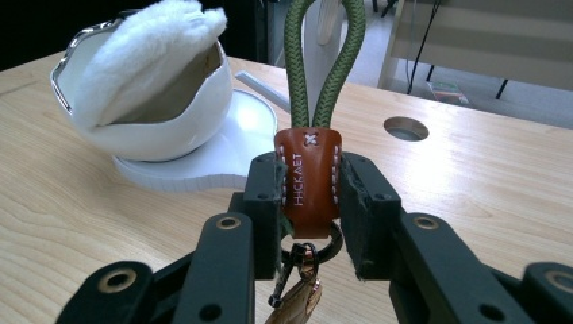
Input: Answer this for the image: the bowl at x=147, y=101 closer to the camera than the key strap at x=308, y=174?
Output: no
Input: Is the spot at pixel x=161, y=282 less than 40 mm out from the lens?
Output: no
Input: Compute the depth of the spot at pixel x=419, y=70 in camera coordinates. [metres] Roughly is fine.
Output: about 2.00 m
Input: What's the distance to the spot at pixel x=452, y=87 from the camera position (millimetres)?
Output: about 1846 mm
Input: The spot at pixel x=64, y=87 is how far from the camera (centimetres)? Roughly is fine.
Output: about 22 cm
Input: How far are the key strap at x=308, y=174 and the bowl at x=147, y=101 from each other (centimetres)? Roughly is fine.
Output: about 16 cm
